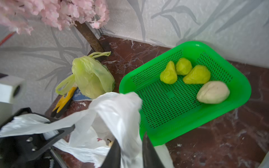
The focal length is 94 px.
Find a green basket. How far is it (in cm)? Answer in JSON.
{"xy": [167, 116], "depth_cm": 38.2}
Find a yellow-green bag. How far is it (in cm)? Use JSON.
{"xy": [91, 78], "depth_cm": 41.7}
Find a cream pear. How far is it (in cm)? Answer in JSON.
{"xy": [213, 92], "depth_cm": 31.5}
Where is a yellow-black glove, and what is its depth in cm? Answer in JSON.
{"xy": [64, 101], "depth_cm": 52.2}
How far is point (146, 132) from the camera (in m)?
0.360
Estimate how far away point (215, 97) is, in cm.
31.3
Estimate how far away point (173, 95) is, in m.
0.407
